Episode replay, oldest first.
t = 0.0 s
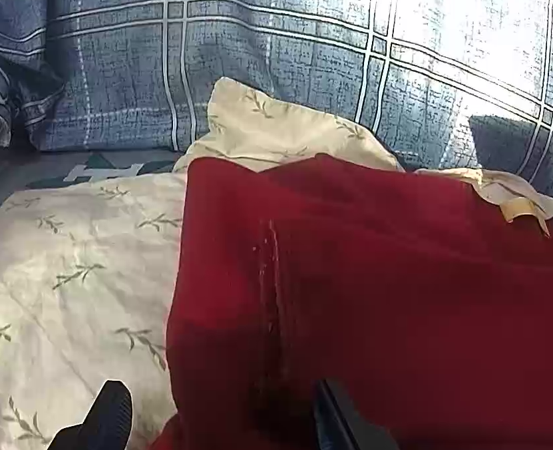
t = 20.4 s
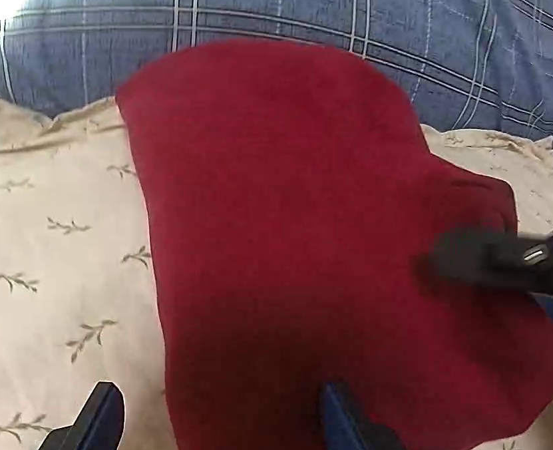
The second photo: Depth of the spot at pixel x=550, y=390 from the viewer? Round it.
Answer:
Approximately 6 in.
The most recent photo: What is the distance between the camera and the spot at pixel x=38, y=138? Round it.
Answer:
Approximately 11 in.
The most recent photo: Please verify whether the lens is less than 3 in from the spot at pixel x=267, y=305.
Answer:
No.
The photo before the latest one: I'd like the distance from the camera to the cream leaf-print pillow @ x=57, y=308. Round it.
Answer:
Approximately 7 in.
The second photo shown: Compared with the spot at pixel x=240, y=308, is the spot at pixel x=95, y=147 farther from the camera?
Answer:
Yes.
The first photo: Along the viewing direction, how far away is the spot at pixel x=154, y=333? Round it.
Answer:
Approximately 6 in.
